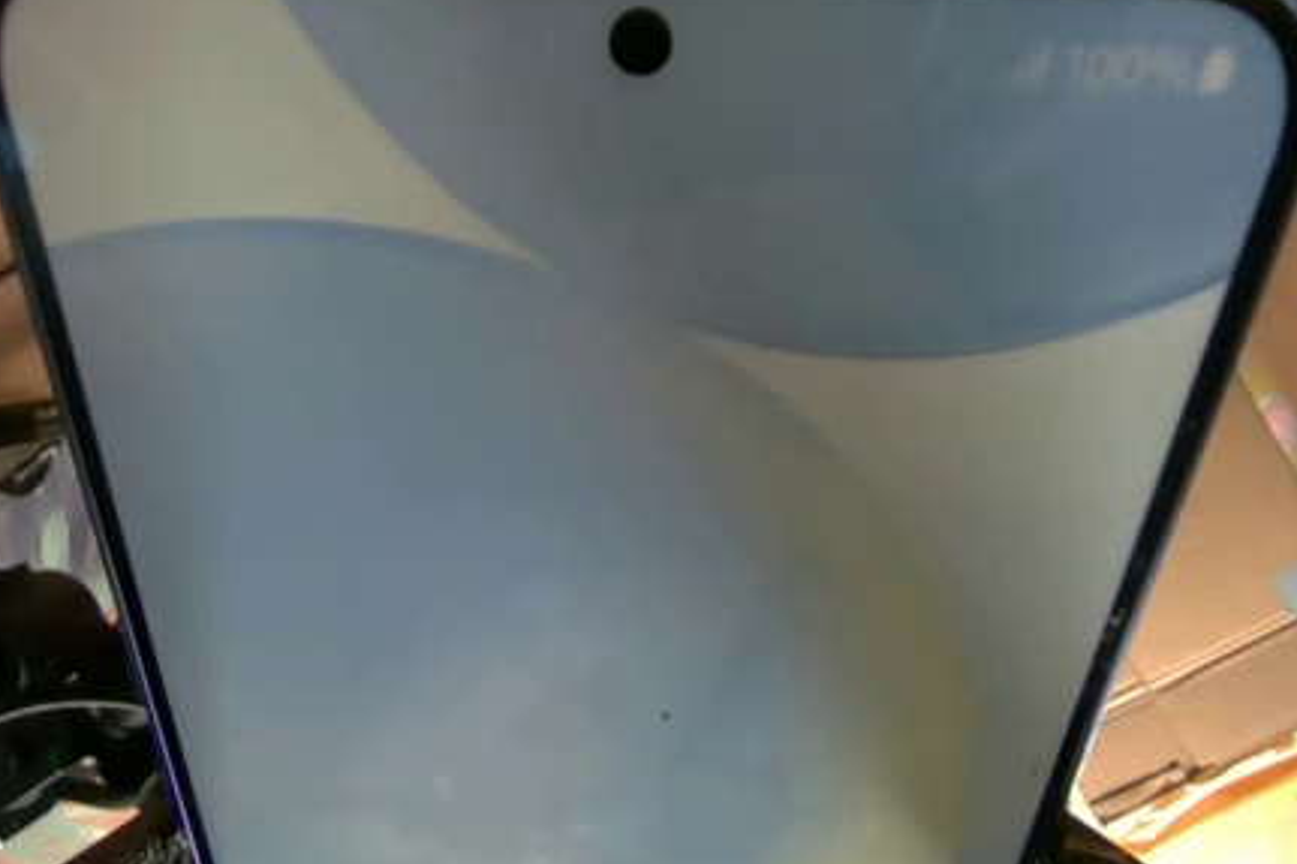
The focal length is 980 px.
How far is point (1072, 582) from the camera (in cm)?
7.0
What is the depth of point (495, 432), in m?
0.066
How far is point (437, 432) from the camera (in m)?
0.066
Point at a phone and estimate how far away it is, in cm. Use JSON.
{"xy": [642, 305], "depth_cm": 6.2}
